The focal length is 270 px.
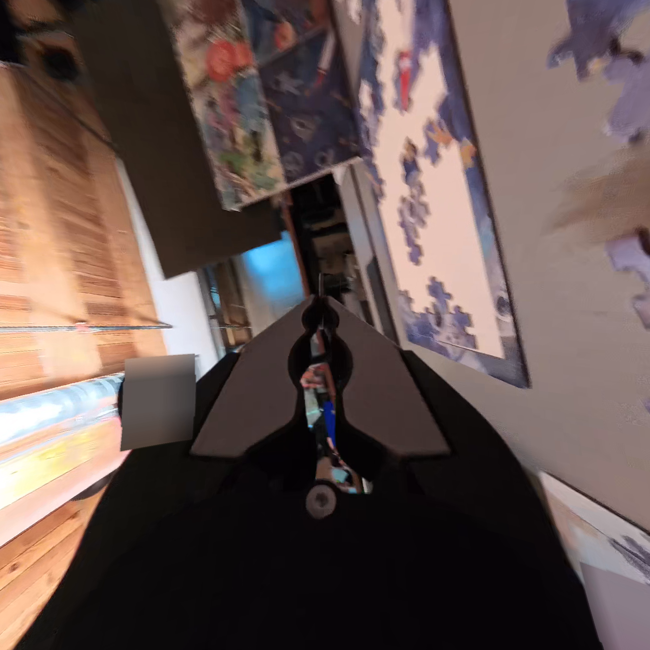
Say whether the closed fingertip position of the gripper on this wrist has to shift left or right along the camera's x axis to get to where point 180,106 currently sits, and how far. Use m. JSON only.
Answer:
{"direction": "left", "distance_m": 0.229}

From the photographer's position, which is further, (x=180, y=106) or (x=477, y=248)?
(x=180, y=106)

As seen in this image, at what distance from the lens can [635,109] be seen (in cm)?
8.0

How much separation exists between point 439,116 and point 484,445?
0.197m

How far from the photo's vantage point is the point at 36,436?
85.28 inches

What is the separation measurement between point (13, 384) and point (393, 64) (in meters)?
3.403

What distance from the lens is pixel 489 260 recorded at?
6.40 inches

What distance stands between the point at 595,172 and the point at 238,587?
151 mm

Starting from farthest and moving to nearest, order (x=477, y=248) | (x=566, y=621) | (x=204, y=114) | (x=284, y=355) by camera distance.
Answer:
(x=204, y=114)
(x=477, y=248)
(x=284, y=355)
(x=566, y=621)

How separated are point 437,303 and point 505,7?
180 mm

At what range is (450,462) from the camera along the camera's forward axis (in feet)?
0.204

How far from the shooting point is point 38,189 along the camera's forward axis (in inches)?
101.66

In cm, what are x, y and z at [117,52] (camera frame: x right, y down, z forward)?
(-34.4, -45.1, 45.2)

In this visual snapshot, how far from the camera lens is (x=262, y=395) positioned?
7.9 centimetres

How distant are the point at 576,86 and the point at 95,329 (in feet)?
10.890

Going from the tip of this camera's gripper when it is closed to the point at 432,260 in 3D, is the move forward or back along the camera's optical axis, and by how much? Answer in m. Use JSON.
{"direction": "forward", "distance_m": 0.085}

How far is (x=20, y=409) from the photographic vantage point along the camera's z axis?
158.0 cm

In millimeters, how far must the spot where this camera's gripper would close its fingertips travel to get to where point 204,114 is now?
421

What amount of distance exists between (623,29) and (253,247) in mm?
439

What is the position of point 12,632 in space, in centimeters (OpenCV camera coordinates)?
(-217.9, 213.9, 189.9)

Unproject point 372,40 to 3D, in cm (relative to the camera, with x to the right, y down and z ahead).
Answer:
(4.2, -24.7, 23.7)

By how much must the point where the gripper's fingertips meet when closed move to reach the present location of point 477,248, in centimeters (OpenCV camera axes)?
(9.5, -3.3, 1.8)

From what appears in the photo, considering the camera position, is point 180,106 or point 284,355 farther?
point 180,106

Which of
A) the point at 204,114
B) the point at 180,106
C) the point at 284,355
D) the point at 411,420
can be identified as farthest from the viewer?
the point at 180,106

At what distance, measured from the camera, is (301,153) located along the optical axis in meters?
0.375

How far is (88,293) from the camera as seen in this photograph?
319.7cm

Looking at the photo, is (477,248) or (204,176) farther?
(204,176)
